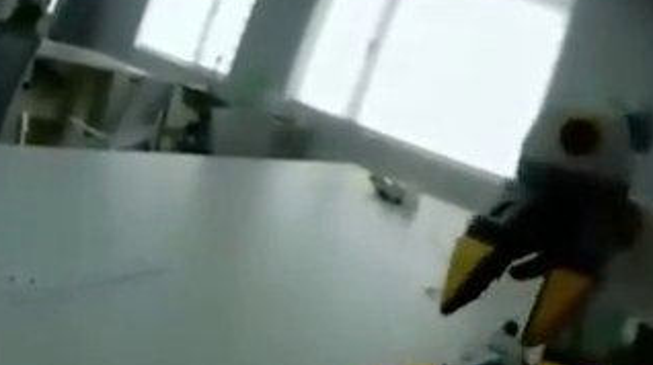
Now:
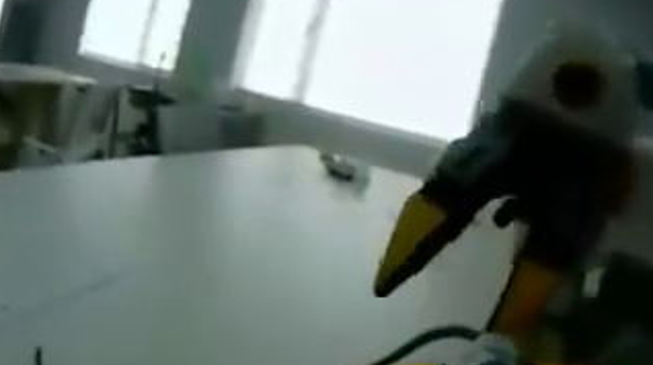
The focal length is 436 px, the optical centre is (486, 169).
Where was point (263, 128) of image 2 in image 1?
[314, 141]
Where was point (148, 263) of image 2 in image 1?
[186, 260]
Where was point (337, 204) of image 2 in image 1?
[384, 226]
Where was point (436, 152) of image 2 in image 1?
[486, 188]
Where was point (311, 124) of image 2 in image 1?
[362, 143]
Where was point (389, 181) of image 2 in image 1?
[437, 210]
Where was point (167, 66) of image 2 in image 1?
[222, 69]
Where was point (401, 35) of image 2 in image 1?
[459, 65]
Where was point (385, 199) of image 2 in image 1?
[431, 227]
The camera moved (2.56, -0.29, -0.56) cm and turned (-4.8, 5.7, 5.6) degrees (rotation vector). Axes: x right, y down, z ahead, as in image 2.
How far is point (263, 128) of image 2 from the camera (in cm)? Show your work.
In image 1: (314, 141)
Lens distortion: too large to triangulate
Depth by eye ≈ 262.9 cm
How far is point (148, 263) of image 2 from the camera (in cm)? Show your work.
In image 1: (186, 260)
Lens distortion: too large to triangulate
Depth by eye ≈ 55.6 cm
